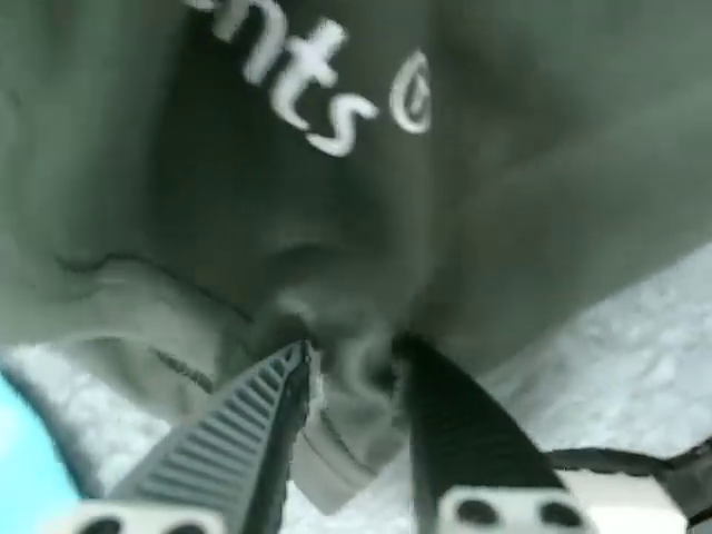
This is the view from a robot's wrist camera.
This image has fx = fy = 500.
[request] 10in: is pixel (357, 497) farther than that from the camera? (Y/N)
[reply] N
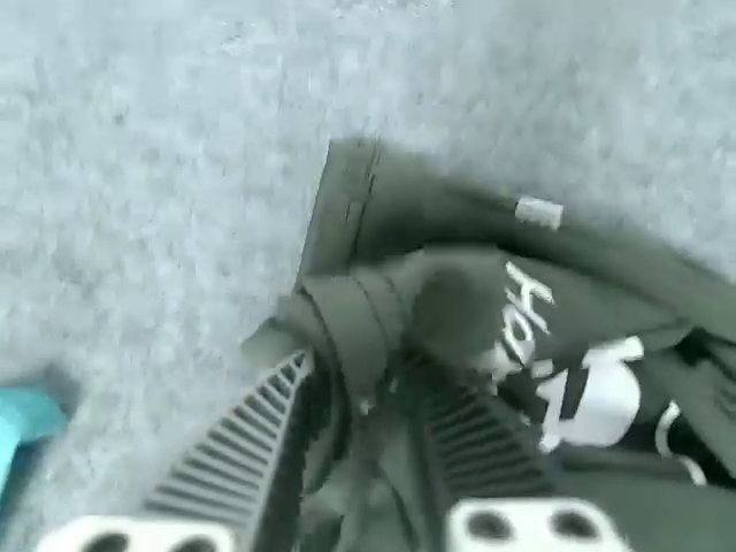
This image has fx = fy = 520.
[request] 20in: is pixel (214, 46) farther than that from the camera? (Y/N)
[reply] N
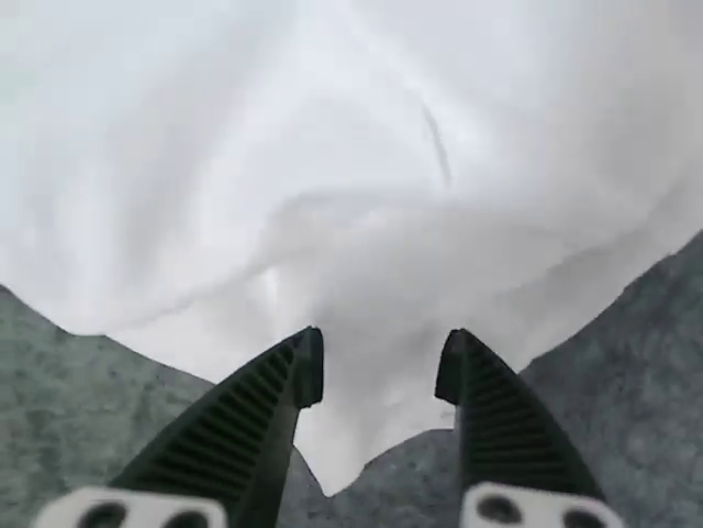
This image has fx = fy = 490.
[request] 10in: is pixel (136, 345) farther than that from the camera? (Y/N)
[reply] N
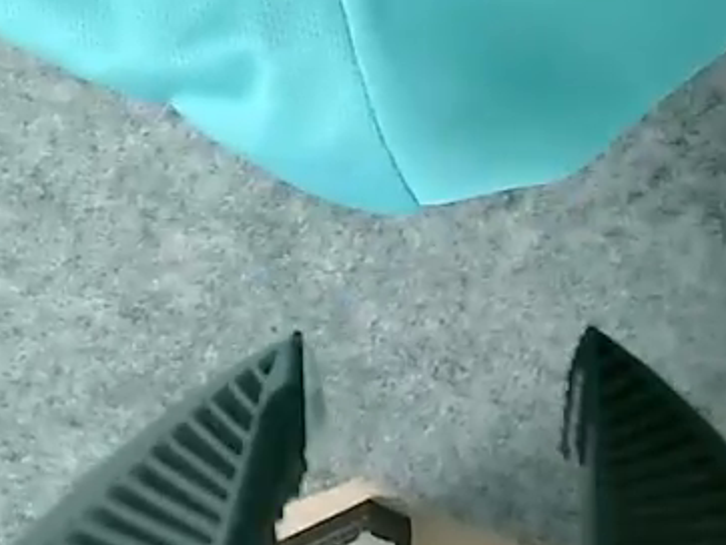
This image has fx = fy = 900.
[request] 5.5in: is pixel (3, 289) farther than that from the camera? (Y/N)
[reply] Y
